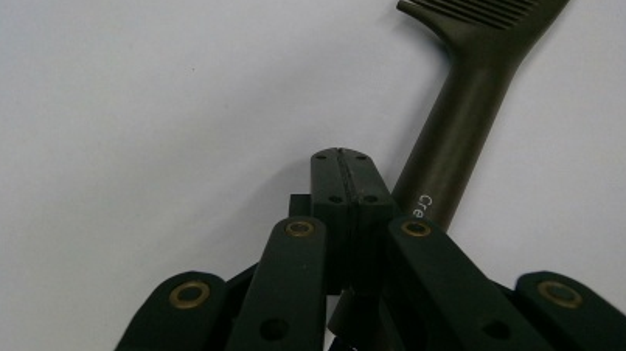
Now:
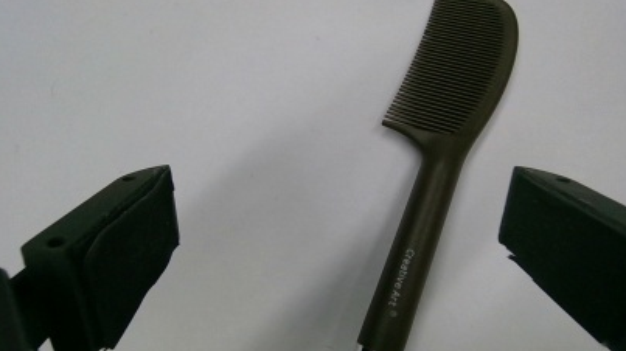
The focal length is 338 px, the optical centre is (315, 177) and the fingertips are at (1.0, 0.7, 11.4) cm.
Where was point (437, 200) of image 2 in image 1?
[473, 124]
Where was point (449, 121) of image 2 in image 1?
[499, 14]
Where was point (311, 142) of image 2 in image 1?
[289, 27]
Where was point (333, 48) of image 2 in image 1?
out of view
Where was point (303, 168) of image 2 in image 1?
[274, 65]
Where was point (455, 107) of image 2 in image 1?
out of view
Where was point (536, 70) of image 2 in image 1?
out of view
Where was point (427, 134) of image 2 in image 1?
[465, 28]
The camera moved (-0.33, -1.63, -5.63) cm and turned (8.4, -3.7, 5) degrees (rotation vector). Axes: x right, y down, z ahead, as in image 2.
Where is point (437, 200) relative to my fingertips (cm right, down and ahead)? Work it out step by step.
Match in image 1: (473, 124)
Lens distortion: small
With the camera's turn undone = (473, 124) rotated by (-8.4, 3.7, -5) degrees = (495, 158)
Shift in x = 495 - 437 = 58 px
Pixels from centre = 495 - 315 = 180 px
Depth = (focal length * move right - pixels from centre * move ahead) / shift = (338 * (-0.33) - 180 * (-5.63)) / 58 = (-111.54 - (-1013.4)) / 58 = 901.86 / 58 = 15.5 cm
Right of the camera = (x - centre x) * depth / focal length = (437 - 315) * 15.5 / 338 = 5.6 cm
Down from the camera = (y - centre y) * depth / focal length = (200 - 177) * 15.5 / 338 = 1.1 cm
From the fingertips = (right, down, depth) - fingertips = (5.6, 1.1, 15.5) - (1.0, 0.7, 11.4) = (4.6, 0.4, 4.1) cm
Is that point where the fingertips would close? no
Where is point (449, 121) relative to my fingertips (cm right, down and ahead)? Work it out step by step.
Match in image 1: (499, 14)
Lens distortion: small
With the camera's turn undone = (499, 14) rotated by (-8.4, 3.7, -5) degrees = (503, 51)
Shift in y = 51 - 121 = -70 px
Pixels from centre = 51 - 177 = -126 px
Depth = (focal length * move down - pixels from centre * move ahead) / shift = (338 * (-1.63) - (-126) * (-5.63)) / (-70) = (-550.94 - 709.38) / (-70) = -1260.32 / (-70) = 18.0 cm
Right of the camera = (x - centre x) * depth / focal length = (449 - 315) * 18.0 / 338 = 7.1 cm
Down from the camera = (y - centre y) * depth / focal length = (121 - 177) * 18.0 / 338 = -3.0 cm
From the fingertips = (right, down, depth) - fingertips = (7.1, -3.0, 18.0) - (1.0, 0.7, 11.4) = (6.1, -3.7, 6.6) cm
Is that point where the fingertips would close? no
